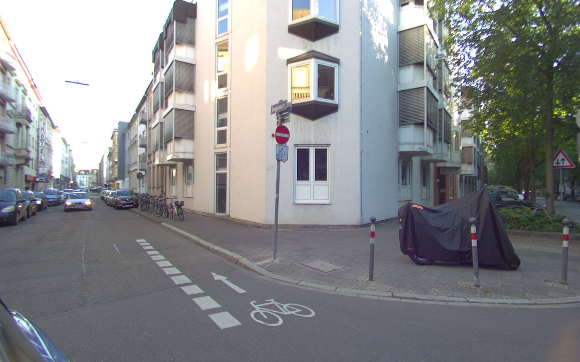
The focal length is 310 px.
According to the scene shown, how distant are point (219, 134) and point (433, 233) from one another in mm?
14226

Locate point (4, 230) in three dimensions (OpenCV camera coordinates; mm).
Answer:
(-11247, 1894, 12131)

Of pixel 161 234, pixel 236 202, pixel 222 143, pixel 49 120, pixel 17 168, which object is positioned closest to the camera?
pixel 161 234

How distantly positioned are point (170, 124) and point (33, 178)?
111 feet

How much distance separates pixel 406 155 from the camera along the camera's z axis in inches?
644

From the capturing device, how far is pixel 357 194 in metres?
11.3

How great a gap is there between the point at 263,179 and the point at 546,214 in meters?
10.6

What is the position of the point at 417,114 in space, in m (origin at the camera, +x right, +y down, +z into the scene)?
(5.98, -3.05, 14.77)

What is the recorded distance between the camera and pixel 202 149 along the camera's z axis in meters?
17.8

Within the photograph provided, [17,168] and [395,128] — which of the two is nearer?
[395,128]

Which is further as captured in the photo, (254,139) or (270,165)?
(254,139)

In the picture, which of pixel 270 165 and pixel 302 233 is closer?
pixel 302 233

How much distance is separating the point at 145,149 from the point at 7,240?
2915cm

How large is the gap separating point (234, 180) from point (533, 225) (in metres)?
11.6

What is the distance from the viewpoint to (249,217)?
12343 millimetres

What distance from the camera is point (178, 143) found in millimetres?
18967

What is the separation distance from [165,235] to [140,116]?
28719 millimetres

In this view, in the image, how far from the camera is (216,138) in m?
16.5

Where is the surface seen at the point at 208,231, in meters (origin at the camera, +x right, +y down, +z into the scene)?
(-2.93, 1.78, 11.23)

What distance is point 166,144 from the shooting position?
2250cm

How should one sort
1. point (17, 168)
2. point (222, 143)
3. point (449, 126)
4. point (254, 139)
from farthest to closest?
point (17, 168)
point (449, 126)
point (222, 143)
point (254, 139)

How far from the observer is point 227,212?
1570 centimetres

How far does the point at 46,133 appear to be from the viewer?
168 feet
